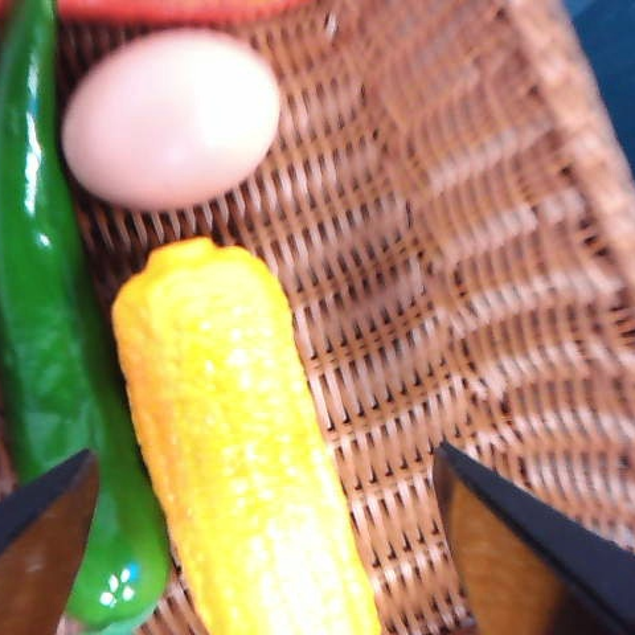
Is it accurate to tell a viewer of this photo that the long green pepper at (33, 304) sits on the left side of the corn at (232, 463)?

yes

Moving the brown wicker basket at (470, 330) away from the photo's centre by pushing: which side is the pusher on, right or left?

left

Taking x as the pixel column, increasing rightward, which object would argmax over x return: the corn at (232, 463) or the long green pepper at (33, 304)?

the corn

